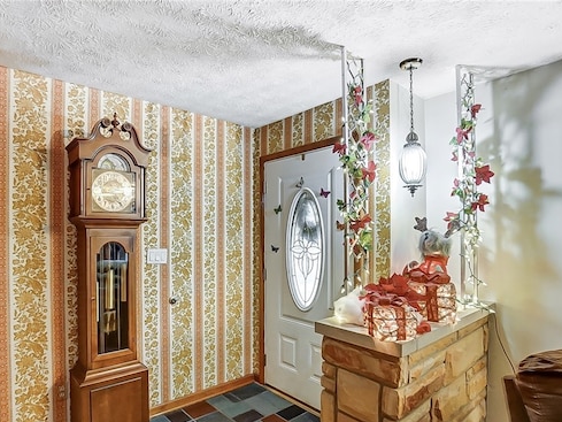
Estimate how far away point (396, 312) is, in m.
1.377
